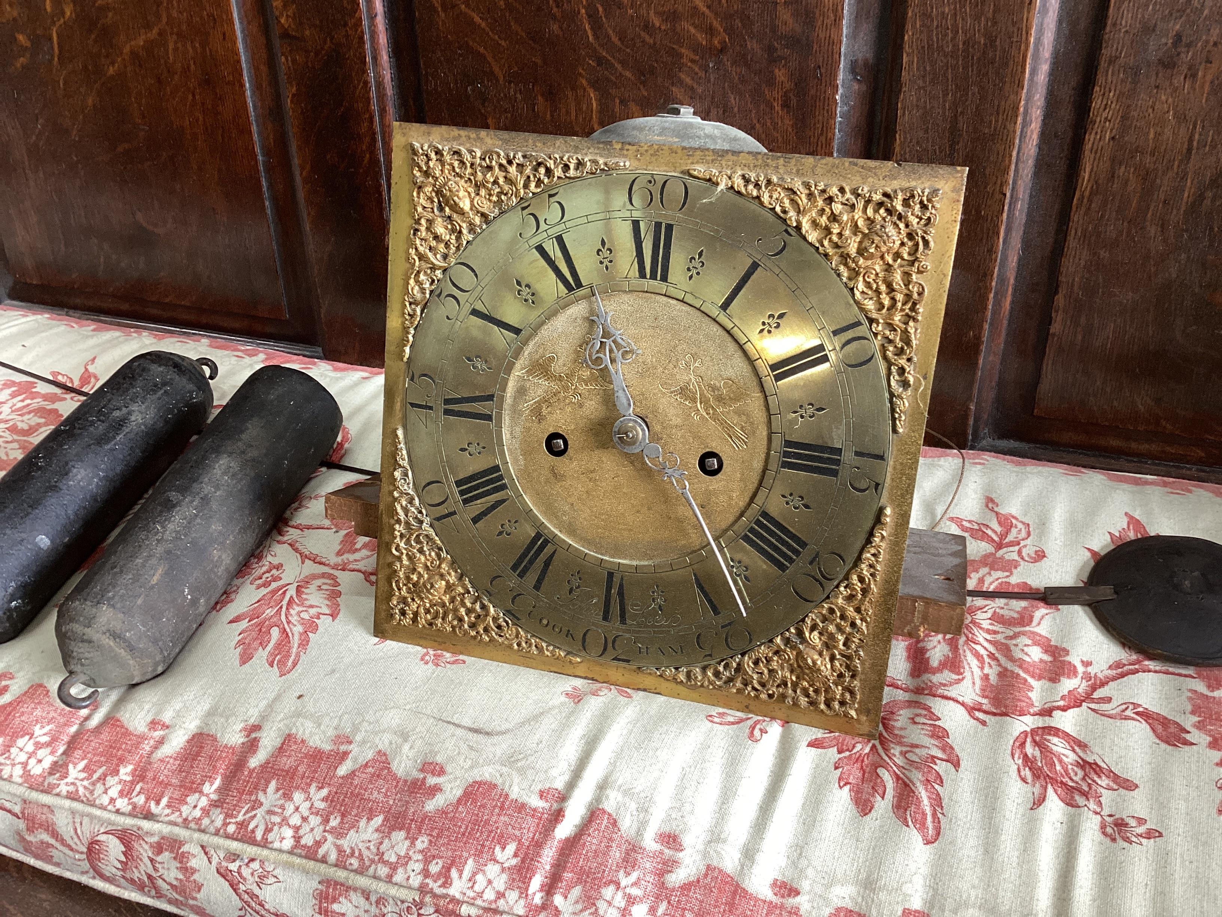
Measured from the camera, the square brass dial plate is 27.3 inches away.
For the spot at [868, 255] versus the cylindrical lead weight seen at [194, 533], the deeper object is the cylindrical lead weight seen at [194, 533].
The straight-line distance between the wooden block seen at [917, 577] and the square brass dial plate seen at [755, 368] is 6.1 inches.
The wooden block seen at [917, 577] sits 29.4 inches from the camera.
